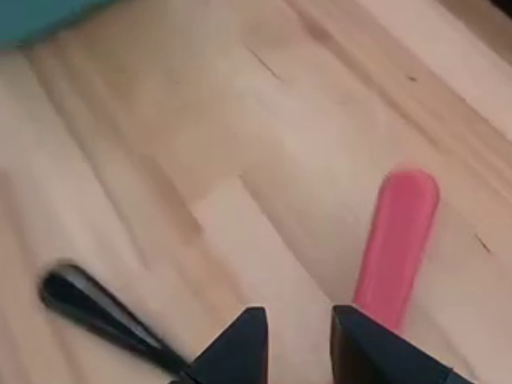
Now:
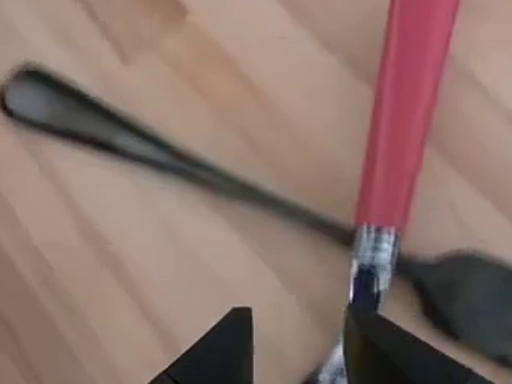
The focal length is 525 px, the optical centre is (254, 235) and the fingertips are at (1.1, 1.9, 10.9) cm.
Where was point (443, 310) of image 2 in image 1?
out of view
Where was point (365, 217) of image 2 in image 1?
out of view
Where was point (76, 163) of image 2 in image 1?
[90, 347]
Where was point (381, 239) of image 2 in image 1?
out of view
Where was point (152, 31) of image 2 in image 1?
[171, 243]
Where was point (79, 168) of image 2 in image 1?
[92, 351]
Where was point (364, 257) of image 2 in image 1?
out of view
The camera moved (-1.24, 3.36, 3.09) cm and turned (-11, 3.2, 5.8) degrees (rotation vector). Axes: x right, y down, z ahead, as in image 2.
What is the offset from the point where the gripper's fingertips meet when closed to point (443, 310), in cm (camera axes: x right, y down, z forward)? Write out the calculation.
Same point in image 1: out of view, so can't triangulate
Estimated depth ≈ 13.7 cm
Right of the camera = (x − centre x) × depth / focal length = (443 − 254) × 13.7 / 525 = 4.9 cm
Down from the camera = (y − centre y) × depth / focal length = (310 − 235) × 13.7 / 525 = 2.0 cm
Offset = (right, down, depth) − fingertips = (4.9, 2.0, 13.7) − (1.1, 1.9, 10.9) = (3.8, 0.1, 2.8) cm
Would closing now pinch that exact spot? no
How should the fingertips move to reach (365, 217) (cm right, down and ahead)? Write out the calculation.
Same point in image 1: out of view, so can't triangulate
Estimated depth ≈ 13.1 cm
Right of the camera = (x − centre x) × depth / focal length = (365 − 254) × 13.1 / 525 = 2.8 cm
Down from the camera = (y − centre y) × depth / focal length = (217 − 235) × 13.1 / 525 = -0.4 cm
Offset = (right, down, depth) − fingertips = (2.8, -0.4, 13.1) − (1.1, 1.9, 10.9) = (1.7, -2.3, 2.2) cm
Would closing now pinch that exact spot? no
